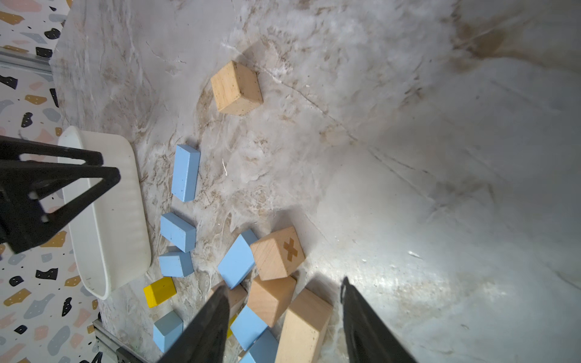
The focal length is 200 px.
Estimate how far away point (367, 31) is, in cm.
13.5
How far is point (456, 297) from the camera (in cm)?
12.5
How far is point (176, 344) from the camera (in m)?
0.063
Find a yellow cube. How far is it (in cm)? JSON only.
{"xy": [158, 291], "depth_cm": 29.8}
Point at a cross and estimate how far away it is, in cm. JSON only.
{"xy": [289, 247], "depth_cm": 16.8}
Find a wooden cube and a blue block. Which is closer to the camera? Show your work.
Wooden cube: pixel (234, 81), depth ≈ 16.3 cm
Blue block: pixel (178, 231), depth ≈ 26.4 cm
Comparison: 16.3 < 26.4
Closer: wooden cube
